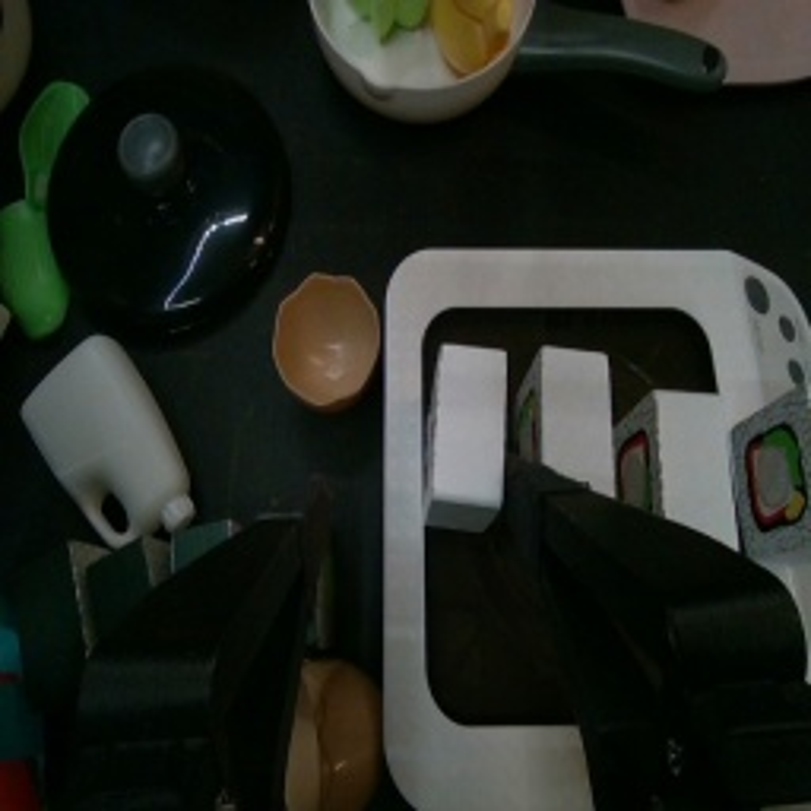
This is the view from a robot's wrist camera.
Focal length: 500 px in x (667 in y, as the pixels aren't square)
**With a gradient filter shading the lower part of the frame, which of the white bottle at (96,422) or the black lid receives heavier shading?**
the white bottle

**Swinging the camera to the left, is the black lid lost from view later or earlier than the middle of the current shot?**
later

